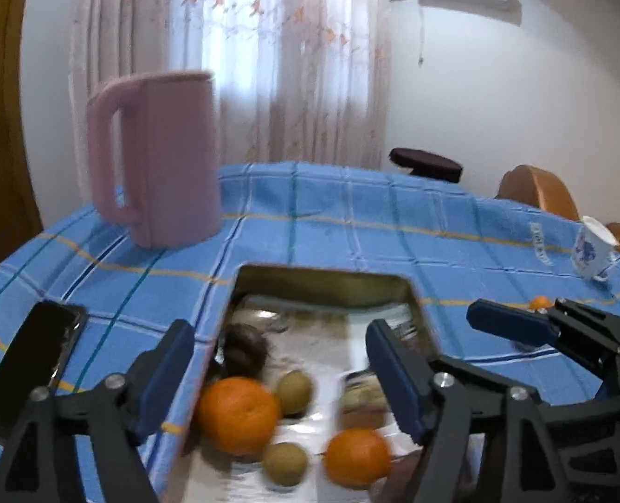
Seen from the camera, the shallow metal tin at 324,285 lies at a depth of 9.7 in.
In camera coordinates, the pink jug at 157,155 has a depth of 10.5 in.
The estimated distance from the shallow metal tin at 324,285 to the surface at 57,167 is 35.1 in.
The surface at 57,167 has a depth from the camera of 22.8 in.
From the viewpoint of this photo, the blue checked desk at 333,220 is 16.1 in away.
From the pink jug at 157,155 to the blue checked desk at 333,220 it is 9.9 in.
